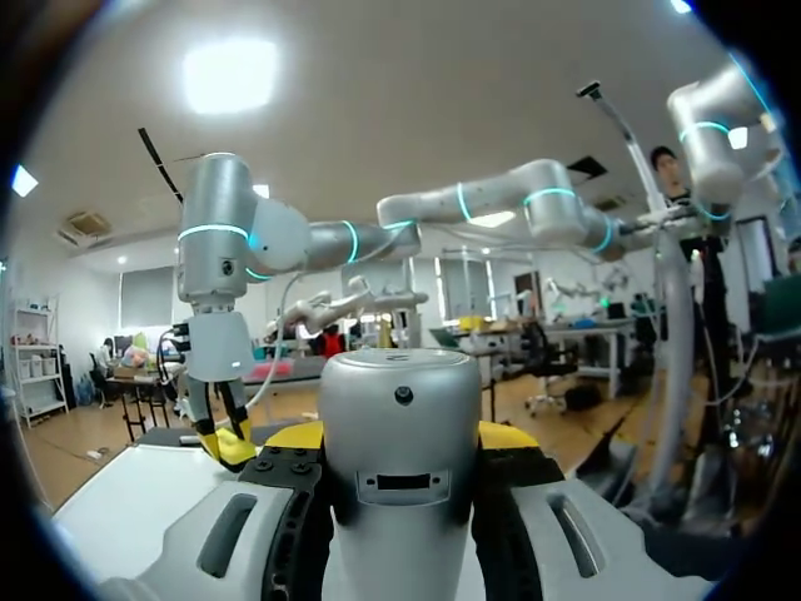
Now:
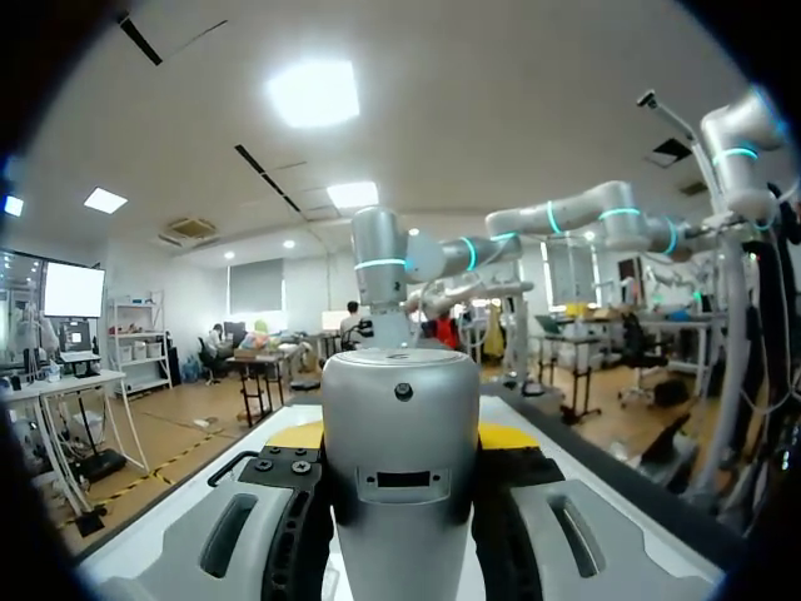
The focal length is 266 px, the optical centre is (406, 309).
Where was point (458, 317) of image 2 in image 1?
[347, 333]
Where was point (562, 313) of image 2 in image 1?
[456, 327]
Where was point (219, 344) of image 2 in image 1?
[110, 362]
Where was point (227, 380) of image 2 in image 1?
[118, 403]
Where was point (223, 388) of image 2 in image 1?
[114, 413]
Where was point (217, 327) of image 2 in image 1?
[107, 342]
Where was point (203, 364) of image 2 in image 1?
[95, 385]
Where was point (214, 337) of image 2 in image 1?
[105, 353]
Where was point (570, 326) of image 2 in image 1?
[465, 339]
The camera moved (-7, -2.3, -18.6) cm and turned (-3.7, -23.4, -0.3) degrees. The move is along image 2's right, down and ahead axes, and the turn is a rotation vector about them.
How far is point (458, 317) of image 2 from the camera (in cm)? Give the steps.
Same point in image 1: (347, 333)
Lens distortion: small
Corrected for the turn = (347, 333) rotated by (3.7, 23.4, 0.3) degrees = (457, 315)
Shift in y = 315 - 317 = -2 px, too small to triangulate
Depth ~ 460.5 cm
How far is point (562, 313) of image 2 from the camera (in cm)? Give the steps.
Same point in image 1: (456, 327)
Lens distortion: too large to triangulate
Depth ~ 435.6 cm
